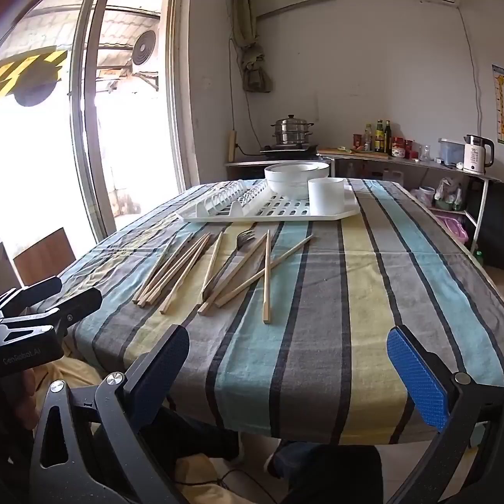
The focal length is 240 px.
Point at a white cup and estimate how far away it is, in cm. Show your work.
Pixel: (327, 200)
Endpoints: (309, 197), (344, 195)
Size in pixels = √((344 − 309)² + (197 − 195)²) = 35 px
Actual size ≈ 6.4 cm
Depth = focal length × actual size / size in pixels = 240 × 6.4 / 35 = 43.9 cm
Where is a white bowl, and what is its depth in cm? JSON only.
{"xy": [286, 179], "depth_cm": 49.3}
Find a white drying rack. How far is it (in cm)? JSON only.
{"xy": [249, 205], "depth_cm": 48.8}
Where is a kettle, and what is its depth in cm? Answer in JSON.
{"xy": [473, 163], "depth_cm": 98.3}
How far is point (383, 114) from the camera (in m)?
1.412
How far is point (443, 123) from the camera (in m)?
1.250
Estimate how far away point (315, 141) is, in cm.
169.8
